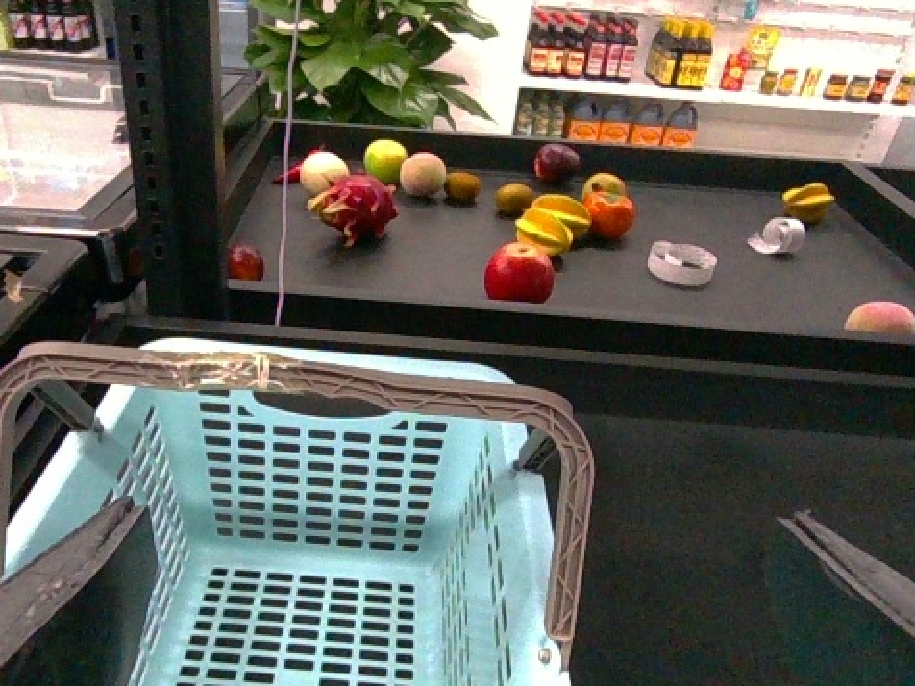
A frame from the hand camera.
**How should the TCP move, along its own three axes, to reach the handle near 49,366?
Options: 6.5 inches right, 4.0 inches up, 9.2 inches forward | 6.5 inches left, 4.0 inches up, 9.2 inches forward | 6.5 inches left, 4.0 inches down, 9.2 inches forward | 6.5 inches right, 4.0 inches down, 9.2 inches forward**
6.5 inches left, 4.0 inches down, 9.2 inches forward

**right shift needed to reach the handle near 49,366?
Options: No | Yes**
No

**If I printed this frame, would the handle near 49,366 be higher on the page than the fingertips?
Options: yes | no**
yes

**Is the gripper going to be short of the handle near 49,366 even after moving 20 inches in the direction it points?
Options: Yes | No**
No

